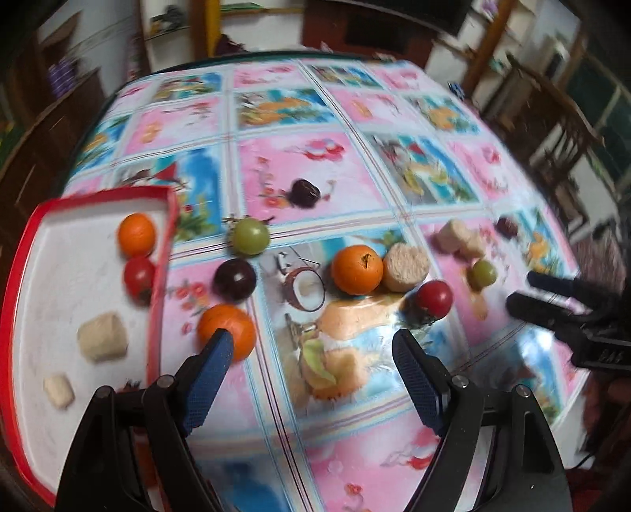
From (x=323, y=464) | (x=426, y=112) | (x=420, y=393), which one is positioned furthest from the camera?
(x=426, y=112)

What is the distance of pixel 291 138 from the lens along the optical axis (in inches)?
9.51

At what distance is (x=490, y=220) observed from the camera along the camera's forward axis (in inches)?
9.24

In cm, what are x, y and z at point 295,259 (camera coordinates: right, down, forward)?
(-1.3, -0.5, 17.9)

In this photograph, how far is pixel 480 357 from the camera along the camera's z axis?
16.0cm

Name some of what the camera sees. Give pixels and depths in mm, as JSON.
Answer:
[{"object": "red tomato", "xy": [138, 275], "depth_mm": 128}, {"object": "orange fruit", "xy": [136, 234], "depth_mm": 139}, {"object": "table", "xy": [275, 166], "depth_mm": 219}, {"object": "green grape-like fruit", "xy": [250, 235], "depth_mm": 159}, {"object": "dark plum", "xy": [234, 280], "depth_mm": 144}]

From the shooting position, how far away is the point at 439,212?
0.222 m

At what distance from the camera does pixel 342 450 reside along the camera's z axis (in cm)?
12.3

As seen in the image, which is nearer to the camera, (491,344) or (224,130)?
(491,344)

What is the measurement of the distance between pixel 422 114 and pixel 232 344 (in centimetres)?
43.2

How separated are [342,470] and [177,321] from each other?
0.151 meters

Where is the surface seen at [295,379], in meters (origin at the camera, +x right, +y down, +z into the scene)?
(-0.011, 0.072, 0.142)

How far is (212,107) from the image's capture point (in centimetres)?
26.4

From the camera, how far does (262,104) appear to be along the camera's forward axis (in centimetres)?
27.5

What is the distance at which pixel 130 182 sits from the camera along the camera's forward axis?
19.0cm

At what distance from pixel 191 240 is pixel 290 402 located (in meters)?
0.140

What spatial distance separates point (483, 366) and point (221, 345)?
0.201m
